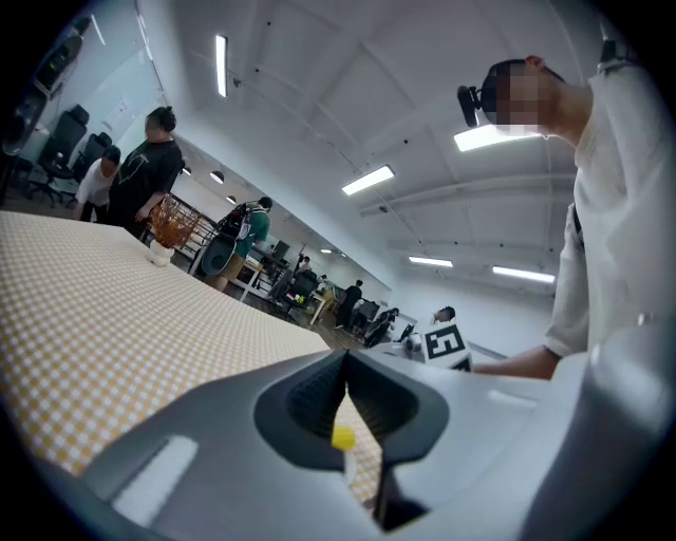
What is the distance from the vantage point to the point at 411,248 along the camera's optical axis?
14.353 feet

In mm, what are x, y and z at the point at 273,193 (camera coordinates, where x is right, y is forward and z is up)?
(-1486, 3150, 1662)

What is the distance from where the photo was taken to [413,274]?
5012 millimetres

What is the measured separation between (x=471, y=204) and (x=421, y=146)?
4.244 ft

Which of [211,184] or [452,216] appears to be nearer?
[452,216]

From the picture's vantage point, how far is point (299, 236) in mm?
6246

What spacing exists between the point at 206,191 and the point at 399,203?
21.849 ft

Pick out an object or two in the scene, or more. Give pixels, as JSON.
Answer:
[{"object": "white cup", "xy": [160, 255]}, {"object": "orange wire basket", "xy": [174, 223]}, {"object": "corn cob", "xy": [343, 436]}]

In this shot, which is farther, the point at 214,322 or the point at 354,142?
the point at 354,142

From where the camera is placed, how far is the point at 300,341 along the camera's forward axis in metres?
0.668

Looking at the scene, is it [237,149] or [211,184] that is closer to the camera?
[237,149]

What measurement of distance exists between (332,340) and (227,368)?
125.72 inches

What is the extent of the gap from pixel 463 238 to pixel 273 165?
444.6 centimetres

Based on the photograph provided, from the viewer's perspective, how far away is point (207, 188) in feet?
15.115

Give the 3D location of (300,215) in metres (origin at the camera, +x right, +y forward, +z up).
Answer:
(-0.938, 3.536, 1.271)

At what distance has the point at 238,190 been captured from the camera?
500.1 centimetres

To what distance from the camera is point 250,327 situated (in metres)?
0.525

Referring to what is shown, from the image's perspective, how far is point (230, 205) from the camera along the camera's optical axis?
17.191ft
